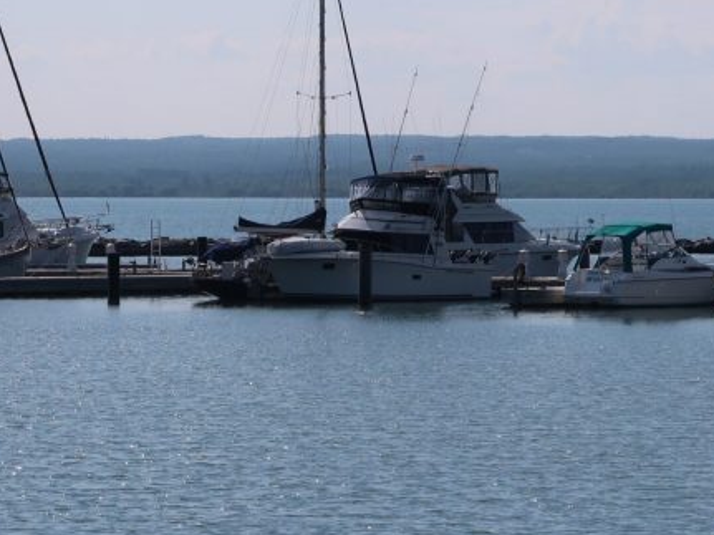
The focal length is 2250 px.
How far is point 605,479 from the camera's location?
3943 centimetres

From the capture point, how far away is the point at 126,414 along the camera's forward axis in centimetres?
5090

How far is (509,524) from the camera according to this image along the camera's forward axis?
33.9 m

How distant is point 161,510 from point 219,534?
254 centimetres

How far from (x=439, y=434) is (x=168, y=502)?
11.9 m

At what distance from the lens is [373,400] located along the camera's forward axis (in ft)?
179

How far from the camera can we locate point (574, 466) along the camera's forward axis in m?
41.4

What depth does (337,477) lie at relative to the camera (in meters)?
39.6

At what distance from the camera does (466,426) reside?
48695 millimetres

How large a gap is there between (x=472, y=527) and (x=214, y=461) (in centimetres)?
960

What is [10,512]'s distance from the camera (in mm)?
34872

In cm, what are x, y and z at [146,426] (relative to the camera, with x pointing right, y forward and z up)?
(-455, 4845, -344)

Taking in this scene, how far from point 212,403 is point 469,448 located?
10740 millimetres

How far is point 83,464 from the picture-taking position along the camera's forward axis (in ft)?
136

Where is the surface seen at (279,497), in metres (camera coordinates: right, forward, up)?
(-1.28, 36.88, -3.79)

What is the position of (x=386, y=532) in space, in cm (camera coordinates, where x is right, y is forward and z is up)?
(44, 3308, -391)
